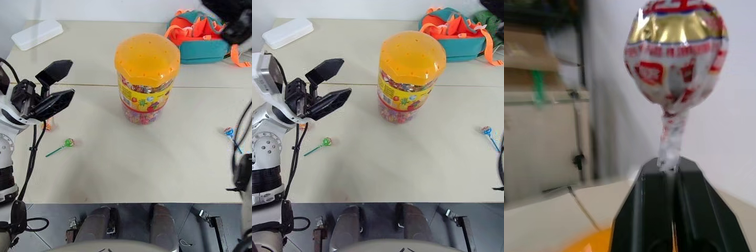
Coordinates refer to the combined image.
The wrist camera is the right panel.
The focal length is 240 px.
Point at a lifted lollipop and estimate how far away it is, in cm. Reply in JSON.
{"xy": [675, 54], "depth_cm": 7.0}
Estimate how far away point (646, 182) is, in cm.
7.0
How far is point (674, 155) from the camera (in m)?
0.08
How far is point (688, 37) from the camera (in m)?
0.07
